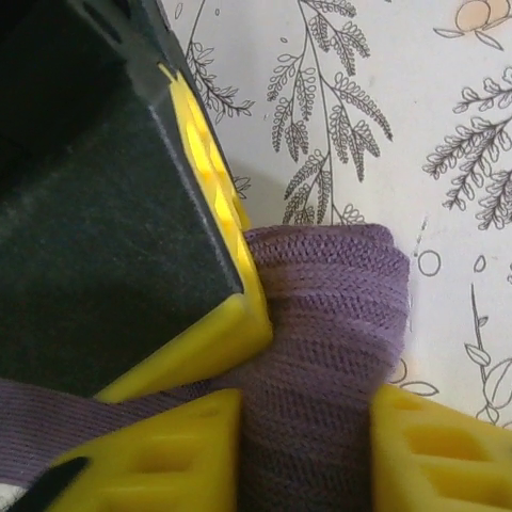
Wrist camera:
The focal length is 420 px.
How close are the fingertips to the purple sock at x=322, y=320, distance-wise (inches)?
0.9
